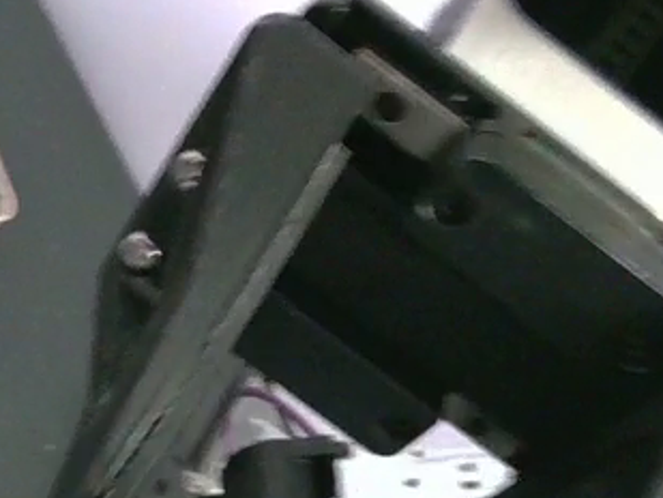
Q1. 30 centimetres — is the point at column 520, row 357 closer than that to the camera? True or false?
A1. true

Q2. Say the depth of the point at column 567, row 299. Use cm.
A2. 14.5 centimetres

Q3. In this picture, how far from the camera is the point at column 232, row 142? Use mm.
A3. 117 millimetres

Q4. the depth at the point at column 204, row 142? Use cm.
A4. 12.3 centimetres

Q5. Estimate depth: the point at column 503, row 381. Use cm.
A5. 15.9 centimetres

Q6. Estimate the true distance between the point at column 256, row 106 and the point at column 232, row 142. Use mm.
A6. 7 millimetres

